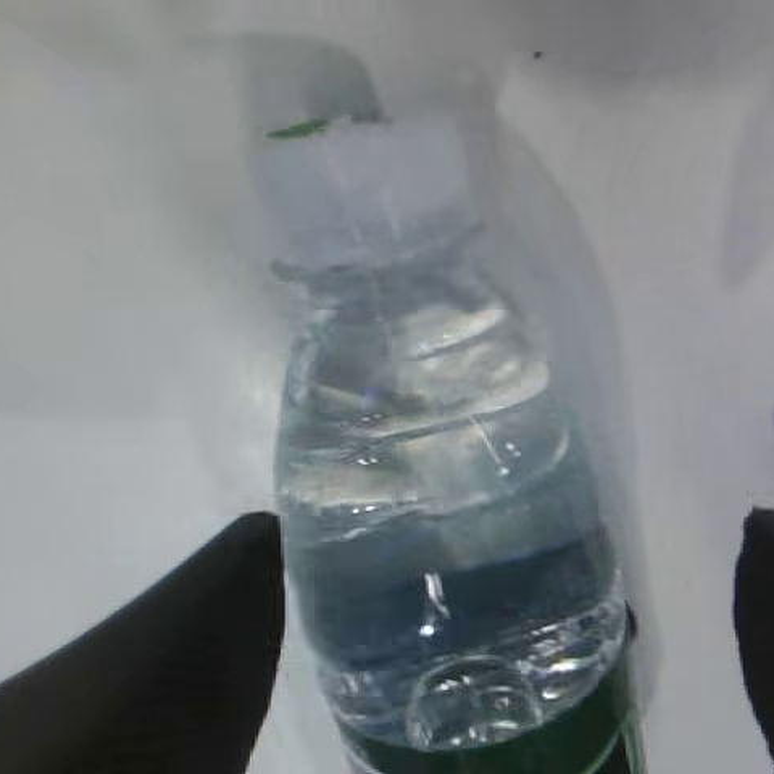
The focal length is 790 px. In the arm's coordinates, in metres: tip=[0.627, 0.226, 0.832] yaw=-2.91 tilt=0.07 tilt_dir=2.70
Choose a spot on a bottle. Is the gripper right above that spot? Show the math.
Bottle: pixel (439, 420)
Where the gripper would land: (499, 457)
Offset right in the image ≈ -0.012 m
Offset up in the image ≈ 0.008 m
Image right, in the arm's axes = (cos(yaw), sin(yaw)) = (cos(-2.91), sin(-2.91)) = (-0.973, -0.230)
Image up, in the arm's axes = (-sin(yaw), cos(yaw)) = (0.230, -0.973)
Move = offset right × image right + offset up × image up = -0.012 × (-0.973, -0.230) + 0.008 × (0.230, -0.973) = (0.014, -0.005) m
Goal = tip + move = (0.627, 0.226) + (0.014, -0.005) = (0.641, 0.221) m
Distance to move = √(0.014² + (-0.005)²) = 0.015 m
Lined up (within 0.02 m)? 0.015 < 0.02, so yes
